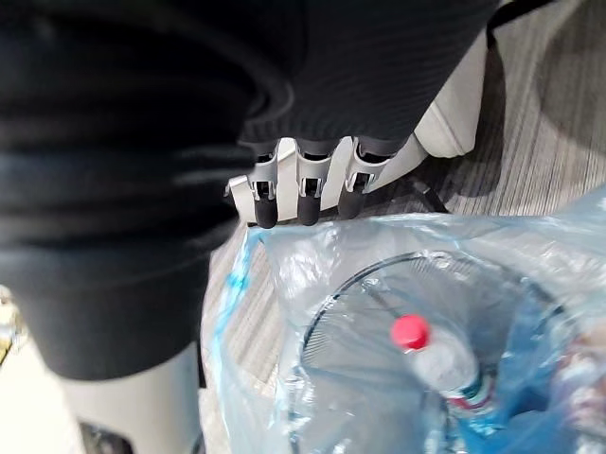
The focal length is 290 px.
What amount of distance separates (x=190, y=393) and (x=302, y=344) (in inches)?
9.32

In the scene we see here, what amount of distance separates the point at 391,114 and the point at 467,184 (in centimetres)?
55.3

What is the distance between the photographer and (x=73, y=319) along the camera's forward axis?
0.159 feet

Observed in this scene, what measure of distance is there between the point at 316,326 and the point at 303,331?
0.048ft

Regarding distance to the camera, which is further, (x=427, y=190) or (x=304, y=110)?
(x=427, y=190)

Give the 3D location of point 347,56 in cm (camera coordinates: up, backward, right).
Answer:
(3.5, -5.4, 1.0)

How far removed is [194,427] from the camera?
65 mm

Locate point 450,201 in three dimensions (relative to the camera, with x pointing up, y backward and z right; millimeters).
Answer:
(72, -546, 300)

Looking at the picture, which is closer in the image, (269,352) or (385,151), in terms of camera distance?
(385,151)

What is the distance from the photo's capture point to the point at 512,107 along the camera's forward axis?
56.2 centimetres

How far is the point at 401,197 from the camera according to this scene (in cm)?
61.4

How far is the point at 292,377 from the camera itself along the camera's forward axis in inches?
10.98

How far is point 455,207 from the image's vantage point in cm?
53.2

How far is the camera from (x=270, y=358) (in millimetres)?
635

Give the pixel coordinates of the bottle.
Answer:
(447, 374)

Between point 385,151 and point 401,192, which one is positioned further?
point 401,192

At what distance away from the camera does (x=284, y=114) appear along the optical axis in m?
0.070

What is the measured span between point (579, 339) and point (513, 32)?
80.2 centimetres
